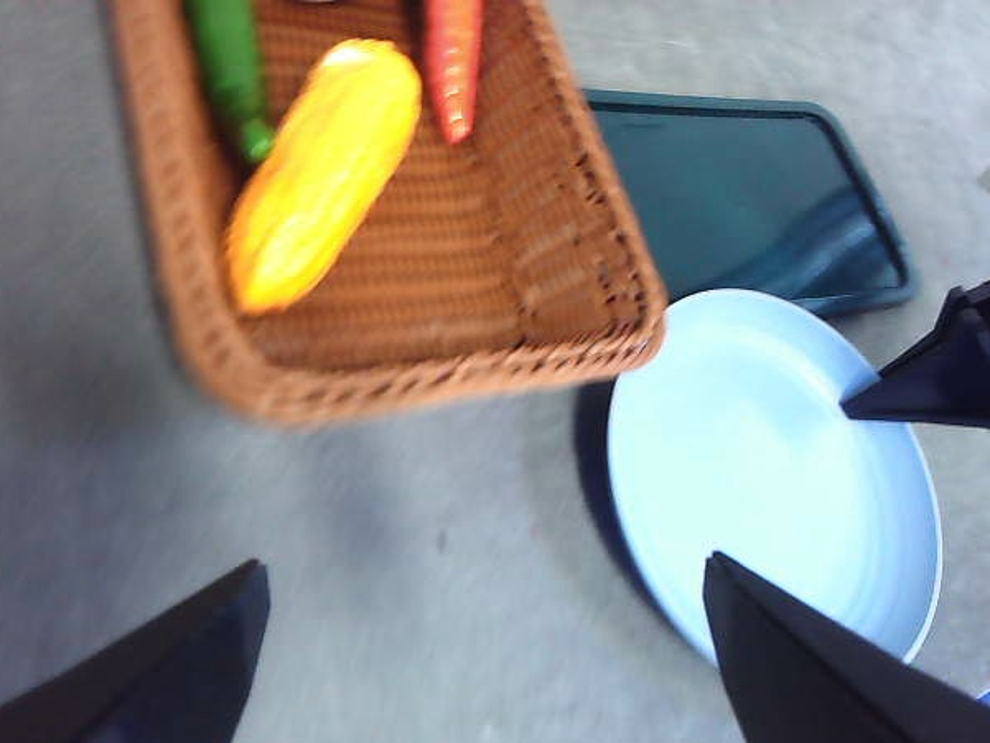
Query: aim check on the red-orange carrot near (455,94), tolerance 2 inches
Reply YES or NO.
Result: NO
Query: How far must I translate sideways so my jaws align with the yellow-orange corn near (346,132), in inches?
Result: It comes to 2.2 inches to the left.
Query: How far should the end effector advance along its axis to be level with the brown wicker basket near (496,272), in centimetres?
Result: I'd say 25.9 centimetres.
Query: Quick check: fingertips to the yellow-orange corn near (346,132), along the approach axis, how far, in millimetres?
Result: Approx. 209 millimetres.
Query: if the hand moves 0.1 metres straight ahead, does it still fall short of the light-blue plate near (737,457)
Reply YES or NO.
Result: YES
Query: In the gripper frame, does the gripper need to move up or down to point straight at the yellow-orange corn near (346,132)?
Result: Move up.
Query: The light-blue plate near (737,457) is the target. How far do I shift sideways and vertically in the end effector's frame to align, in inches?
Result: Shift 5.1 inches to the right and 3.8 inches down.
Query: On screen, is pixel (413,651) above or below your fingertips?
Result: Pixel (413,651) appears below the fingertips in the photo.
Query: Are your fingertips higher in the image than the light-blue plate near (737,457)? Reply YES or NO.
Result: NO.
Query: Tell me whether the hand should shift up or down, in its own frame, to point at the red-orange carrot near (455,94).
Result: Move the gripper up.
